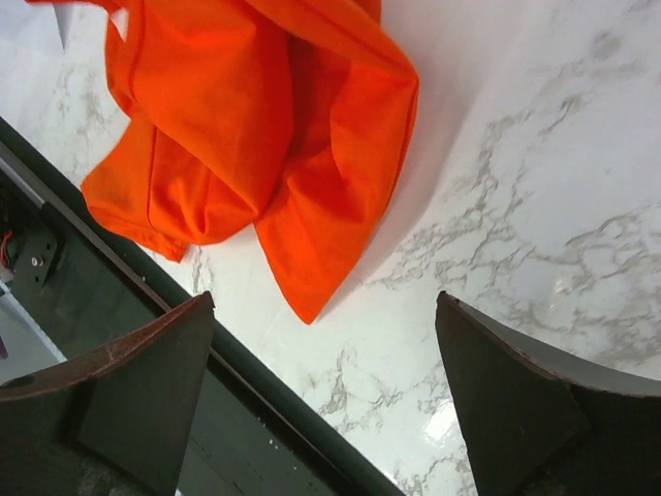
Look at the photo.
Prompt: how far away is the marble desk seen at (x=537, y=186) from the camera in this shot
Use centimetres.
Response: 22.0

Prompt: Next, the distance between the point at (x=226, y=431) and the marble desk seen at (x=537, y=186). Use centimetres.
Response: 28.7

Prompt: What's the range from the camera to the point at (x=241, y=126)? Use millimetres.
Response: 217

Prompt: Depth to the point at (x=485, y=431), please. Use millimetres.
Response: 104

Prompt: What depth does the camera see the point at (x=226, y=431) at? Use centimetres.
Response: 32.4

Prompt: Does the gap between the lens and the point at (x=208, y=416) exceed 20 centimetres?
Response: Yes.

